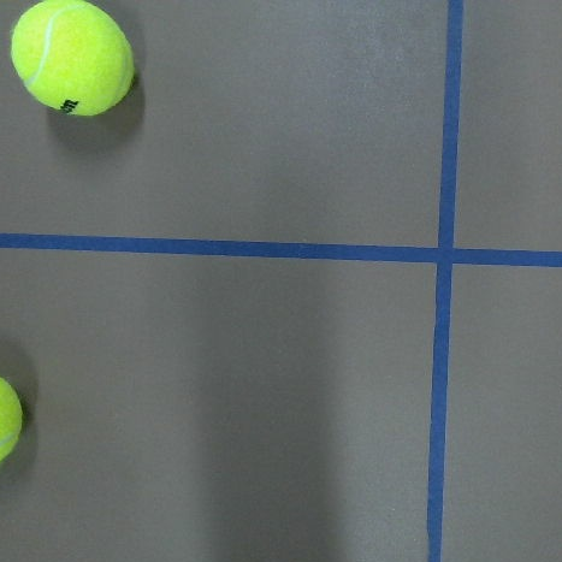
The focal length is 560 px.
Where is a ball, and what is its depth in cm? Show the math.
Position in the image: (72, 54)
Opposite edges: (23, 81), (122, 31)
Size in the image = sqrt((122 - 23)^2 + (81 - 31)^2) = 111 px
Physical size ≈ 6.6 cm
Depth = focal length * physical size / size in the image = 560 * 6.6 / 111 = 33.3 cm
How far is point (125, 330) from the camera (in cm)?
37.8
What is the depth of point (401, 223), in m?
0.368
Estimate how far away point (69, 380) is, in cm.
38.0
